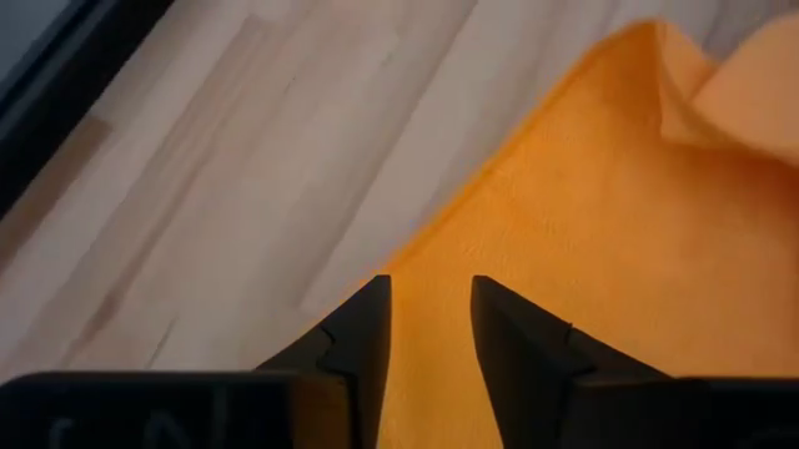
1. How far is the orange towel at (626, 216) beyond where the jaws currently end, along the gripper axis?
4.3 cm
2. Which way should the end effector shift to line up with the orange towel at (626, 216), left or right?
right
